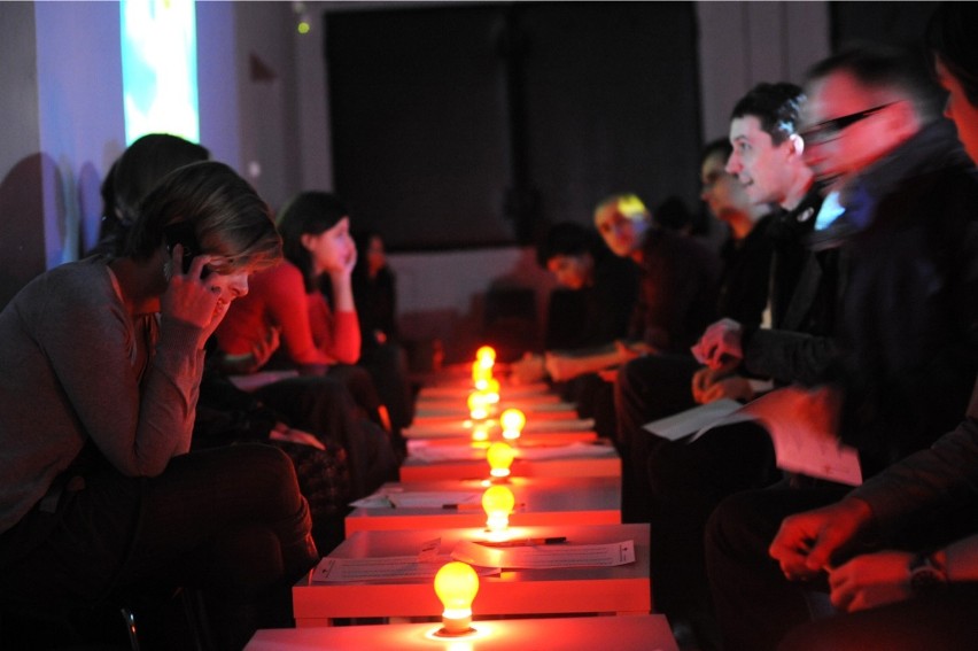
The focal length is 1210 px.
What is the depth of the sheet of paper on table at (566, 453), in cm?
316.0
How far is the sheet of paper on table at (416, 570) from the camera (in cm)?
195.2
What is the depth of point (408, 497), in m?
2.65
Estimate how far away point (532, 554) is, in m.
2.01
